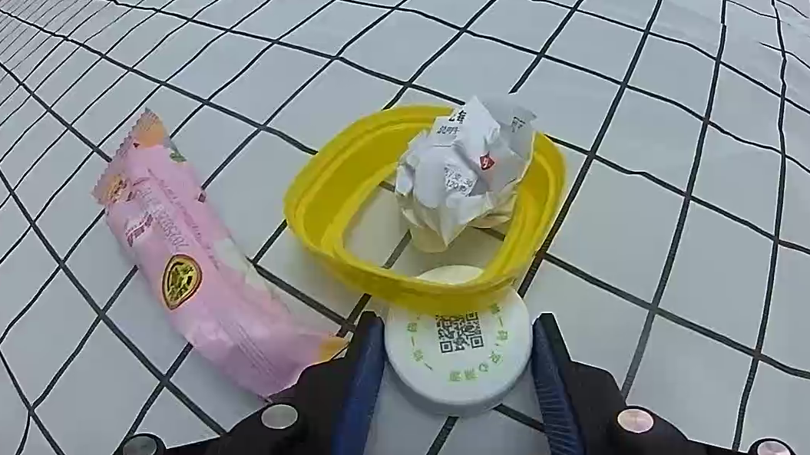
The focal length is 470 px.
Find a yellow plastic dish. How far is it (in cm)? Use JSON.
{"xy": [336, 181], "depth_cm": 13.8}
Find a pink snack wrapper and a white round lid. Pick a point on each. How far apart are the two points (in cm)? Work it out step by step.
Pink snack wrapper: at (161, 215), depth: about 12.2 cm
White round lid: at (460, 361), depth: about 10.9 cm
Gap in the image plane: about 9.6 cm
Depth gap = 12.2 - 10.9 = 1.3 cm
Distance = sqrt(gap in the image plane^2 + depth gap^2) = sqrt(9.6^2 + 1.3^2) = 9.7 cm
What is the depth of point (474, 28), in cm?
20.4
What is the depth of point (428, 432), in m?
0.111
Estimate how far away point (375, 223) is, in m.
0.145
